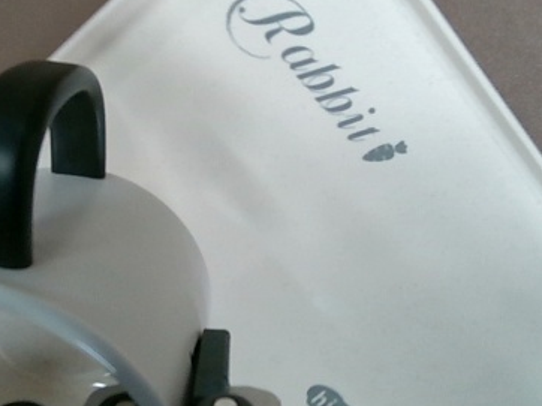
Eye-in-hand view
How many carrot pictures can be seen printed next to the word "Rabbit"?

There is one carrot picture.

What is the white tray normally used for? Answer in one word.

Serving

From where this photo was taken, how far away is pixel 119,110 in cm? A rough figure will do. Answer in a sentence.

Pixel 119,110 sits 22 centimeters from the camera.

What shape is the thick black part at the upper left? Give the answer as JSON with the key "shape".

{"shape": "arch"}

